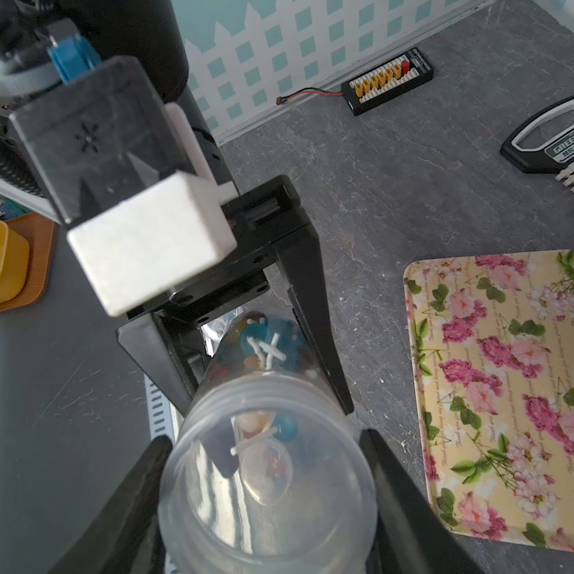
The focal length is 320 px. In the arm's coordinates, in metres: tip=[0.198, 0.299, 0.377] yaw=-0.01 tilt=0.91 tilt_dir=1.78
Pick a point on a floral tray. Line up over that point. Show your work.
Floral tray: pixel (547, 471)
Spot straight below the gripper: (260, 461)
Gap right in the image ≈ 0.222 m
Gap up in the image ≈ -0.026 m
Image right, in the arm's axes = (cos(yaw), sin(yaw)) = (cos(-0.01), sin(-0.01)) = (1.000, -0.010)
Image up, in the arm's axes = (-sin(yaw), cos(yaw)) = (0.010, 1.000)
Move = gap right · image right + gap up · image up = 0.222 · (1.000, -0.010) + (-0.026) · (0.010, 1.000) = (0.222, -0.028) m
New position = tip + move = (0.198, 0.299) + (0.222, -0.028) = (0.420, 0.271) m
Length of the move = √(0.222² + (-0.028)²) = 0.224 m
Lined up before the move (within 0.02 m)? 0.224 ≥ 0.02, so no
